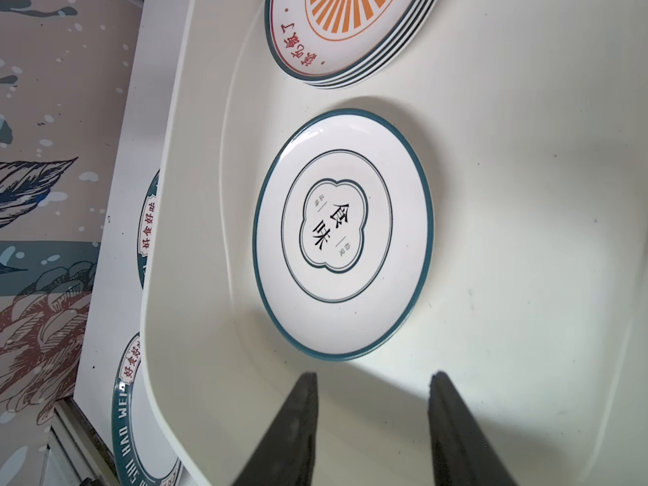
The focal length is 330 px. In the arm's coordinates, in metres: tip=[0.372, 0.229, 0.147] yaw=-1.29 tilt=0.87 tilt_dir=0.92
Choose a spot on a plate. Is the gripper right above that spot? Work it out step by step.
Plate: at (344, 205)
Spot straight below the gripper: (490, 327)
Error right in the image ≈ -0.107 m
Error up in the image ≈ 0.082 m
Image right, in the arm's axes = (cos(yaw), sin(yaw)) = (cos(-1.29), sin(-1.29)) = (0.277, -0.961)
Image up, in the arm's axes = (-sin(yaw), cos(yaw)) = (0.961, 0.277)
Move = error right * image right + error up * image up = -0.107 * (0.277, -0.961) + 0.082 * (0.961, 0.277) = (0.049, 0.126) m
Target = tip + move = (0.372, 0.229) + (0.049, 0.126) = (0.421, 0.355) m
Distance to move = sqrt(0.049^2 + 0.126^2) = 0.135 m
Lined up (within 0.02 m)? 0.135 >= 0.02, so no
